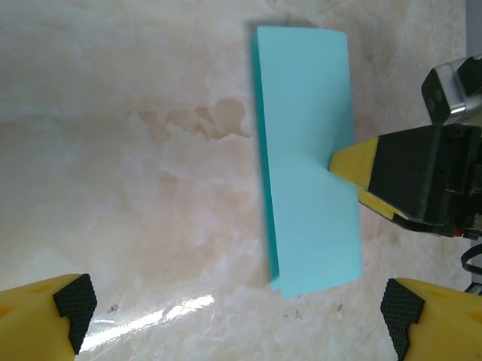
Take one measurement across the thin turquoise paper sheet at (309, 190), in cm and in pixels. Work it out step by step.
Physical size ≈ 20.3 cm
Edges: (298, 28), (317, 290)
Apparent size = √((317 - 298)² + (290 - 28)²) = 263 px
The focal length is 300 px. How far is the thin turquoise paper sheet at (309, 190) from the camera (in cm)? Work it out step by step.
Distance from the camera = focal length × physical size / apparent size = 300 × 20.3 / 263 = 23.2 cm
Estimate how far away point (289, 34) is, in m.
0.219
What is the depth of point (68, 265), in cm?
13.8
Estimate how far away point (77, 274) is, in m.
0.088
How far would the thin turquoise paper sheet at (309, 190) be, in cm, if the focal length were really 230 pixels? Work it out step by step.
Distance from the camera = focal length × physical size / apparent size = 230 × 20.3 / 263 = 17.8 cm
